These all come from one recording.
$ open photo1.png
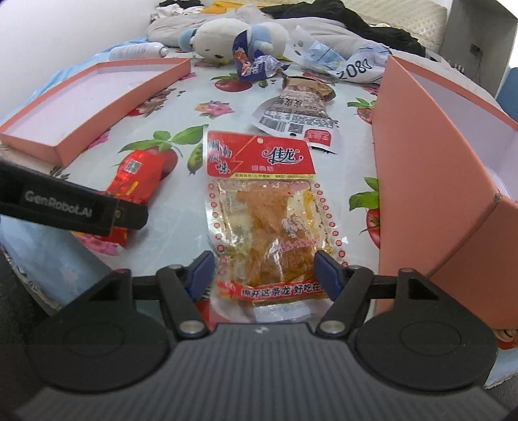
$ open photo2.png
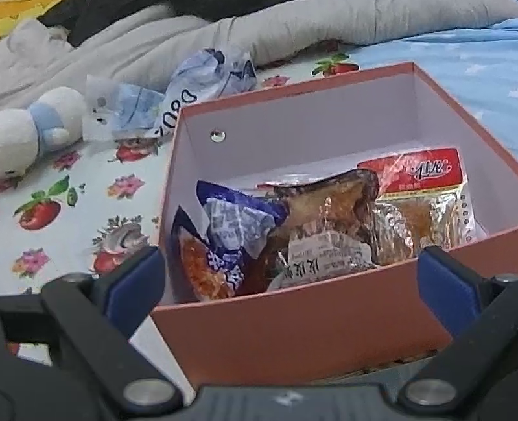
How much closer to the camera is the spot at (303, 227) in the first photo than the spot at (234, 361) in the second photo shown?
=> 7.4 inches
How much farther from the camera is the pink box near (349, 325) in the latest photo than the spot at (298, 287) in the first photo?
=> 7.4 inches
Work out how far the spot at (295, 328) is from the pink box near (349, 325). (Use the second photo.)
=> 1.5 inches
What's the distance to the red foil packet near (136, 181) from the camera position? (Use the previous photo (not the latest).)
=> 7.3 inches
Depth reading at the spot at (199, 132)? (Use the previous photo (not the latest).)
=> 10.9 inches
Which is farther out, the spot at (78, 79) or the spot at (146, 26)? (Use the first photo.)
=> the spot at (146, 26)
